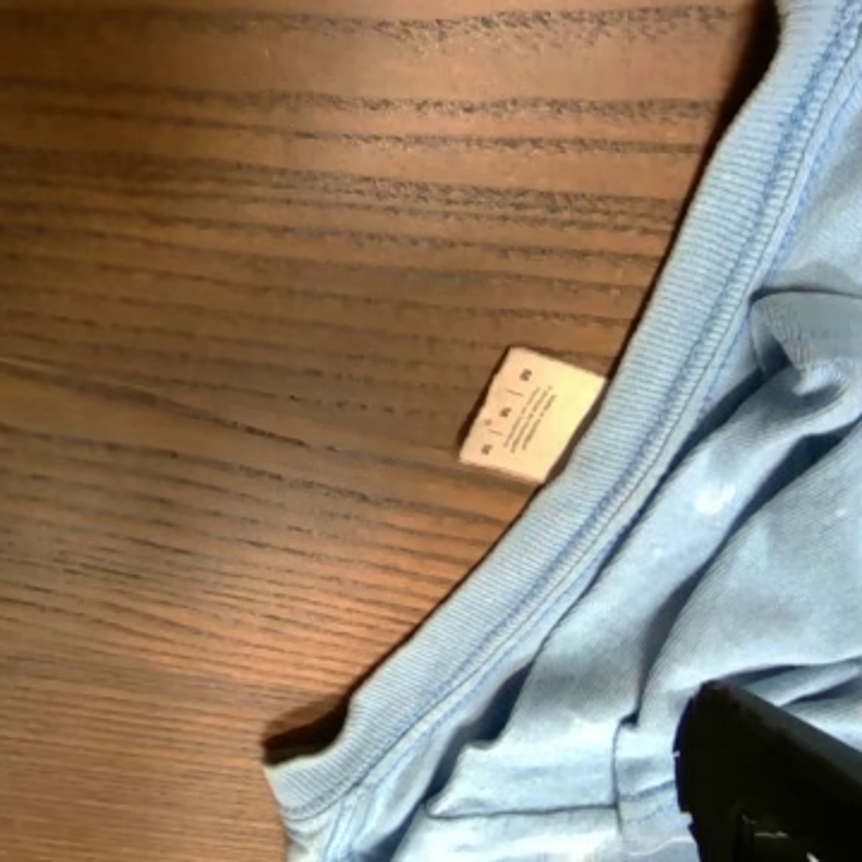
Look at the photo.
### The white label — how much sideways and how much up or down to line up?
4.8 centimetres right / 0.9 centimetres up

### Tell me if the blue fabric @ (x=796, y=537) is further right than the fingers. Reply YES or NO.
YES

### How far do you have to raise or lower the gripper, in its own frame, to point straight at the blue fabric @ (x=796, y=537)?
2.0 centimetres down

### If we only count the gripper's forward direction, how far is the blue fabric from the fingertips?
Approximately 6.8 centimetres

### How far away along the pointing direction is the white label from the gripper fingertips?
Approximately 7.7 centimetres

